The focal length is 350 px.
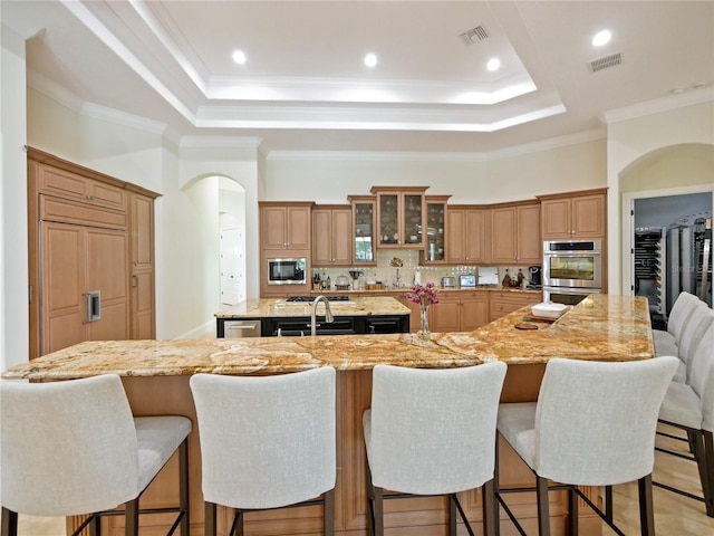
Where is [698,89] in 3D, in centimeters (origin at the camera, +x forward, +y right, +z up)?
(387, 377, 196)

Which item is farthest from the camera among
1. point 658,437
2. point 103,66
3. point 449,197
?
point 449,197

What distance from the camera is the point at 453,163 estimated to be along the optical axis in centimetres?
633

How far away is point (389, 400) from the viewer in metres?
1.23

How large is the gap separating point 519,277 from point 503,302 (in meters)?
0.62

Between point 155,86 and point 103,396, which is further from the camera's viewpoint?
point 155,86

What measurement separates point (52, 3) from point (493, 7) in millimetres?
3346

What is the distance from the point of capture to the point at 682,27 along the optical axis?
294cm

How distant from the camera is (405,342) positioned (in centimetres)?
174

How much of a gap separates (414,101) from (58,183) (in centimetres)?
406

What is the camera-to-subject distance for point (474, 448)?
1275 mm

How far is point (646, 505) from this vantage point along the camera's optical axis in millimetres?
1386

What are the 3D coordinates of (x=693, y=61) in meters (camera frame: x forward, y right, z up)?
(3.41, 3.26, 2.00)

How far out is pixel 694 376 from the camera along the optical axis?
2.09m

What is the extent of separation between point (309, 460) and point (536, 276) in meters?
5.44

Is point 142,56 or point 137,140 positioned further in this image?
point 137,140

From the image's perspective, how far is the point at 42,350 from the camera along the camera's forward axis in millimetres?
2896

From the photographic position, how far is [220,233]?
8523 mm

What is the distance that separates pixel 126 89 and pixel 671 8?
508 centimetres

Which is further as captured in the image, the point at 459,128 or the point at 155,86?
the point at 459,128

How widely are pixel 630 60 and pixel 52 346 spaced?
5.91 metres

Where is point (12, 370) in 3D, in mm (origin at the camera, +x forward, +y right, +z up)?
(1373, -1346, -399)

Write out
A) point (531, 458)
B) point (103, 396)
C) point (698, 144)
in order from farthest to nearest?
point (698, 144) > point (531, 458) > point (103, 396)
